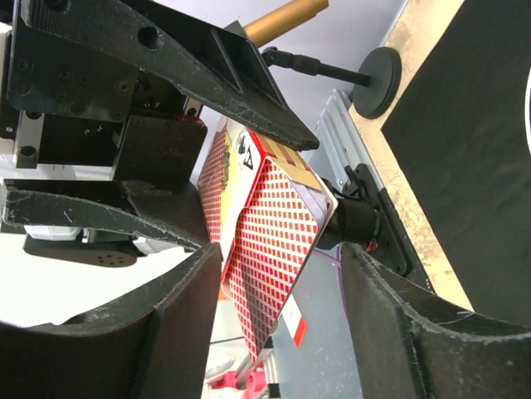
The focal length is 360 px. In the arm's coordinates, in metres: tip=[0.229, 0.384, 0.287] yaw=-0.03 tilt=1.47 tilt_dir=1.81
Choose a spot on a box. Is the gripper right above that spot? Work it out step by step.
Box: at (269, 224)
Going straight down, the gripper lands at: (277, 268)
Error right in the image: about 0.022 m, ignoring height (the point only appears left of the landing spot because of the viewpoint)
Error up in the image: about 0.010 m
Image right, in the arm's axes = (cos(yaw), sin(yaw)) = (cos(-0.03), sin(-0.03)) = (1.000, -0.030)
Image up, in the arm's axes = (-sin(yaw), cos(yaw)) = (0.030, 1.000)
Move = error right * image right + error up * image up = 0.022 * (1.000, -0.030) + 0.010 * (0.030, 1.000) = (0.022, 0.009) m
Goal = tip + move = (0.229, 0.384) + (0.022, 0.009) = (0.251, 0.393) m
Distance to move = sqrt(0.022^2 + 0.009^2) = 0.024 m
Lined up (within 0.02 m)? 0.024 >= 0.02, so no
